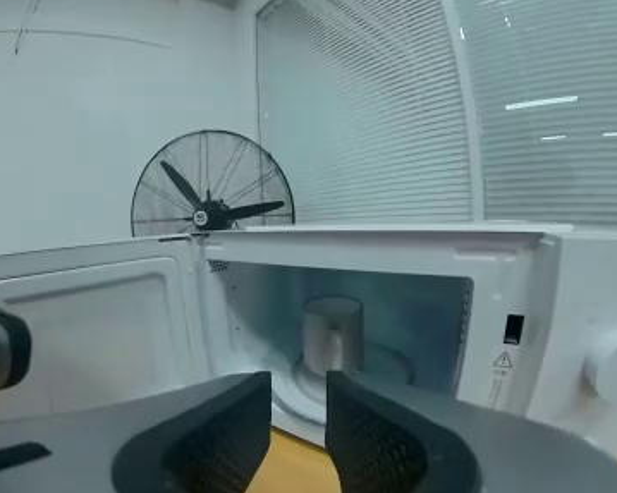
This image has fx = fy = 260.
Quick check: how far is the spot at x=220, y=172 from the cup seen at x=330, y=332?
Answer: 96.7 cm
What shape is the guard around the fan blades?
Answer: The guard around the fan blades is round.
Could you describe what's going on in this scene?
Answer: A white microwave stands with its door open and a mug inside, while a gripper's two dark fingers reach in from the bottom of the view. Behind it are a black fan, a white wall and windows with blinds.
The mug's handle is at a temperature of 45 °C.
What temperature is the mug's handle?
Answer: 45 °C.
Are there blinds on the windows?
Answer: Yes, there are.
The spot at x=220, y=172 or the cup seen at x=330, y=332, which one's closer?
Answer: the cup seen at x=330, y=332
